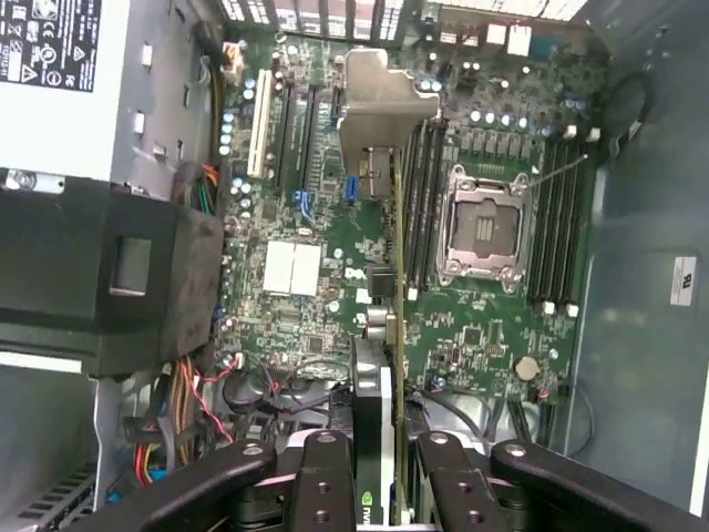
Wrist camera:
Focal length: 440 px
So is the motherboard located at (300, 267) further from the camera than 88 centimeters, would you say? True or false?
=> false
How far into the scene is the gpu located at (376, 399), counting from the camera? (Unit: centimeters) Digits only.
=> 12.8
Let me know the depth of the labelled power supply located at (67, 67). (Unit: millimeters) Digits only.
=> 218
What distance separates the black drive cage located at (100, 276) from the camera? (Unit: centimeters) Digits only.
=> 22.0
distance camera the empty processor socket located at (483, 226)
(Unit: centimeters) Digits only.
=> 36.9
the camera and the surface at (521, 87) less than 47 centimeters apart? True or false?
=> true
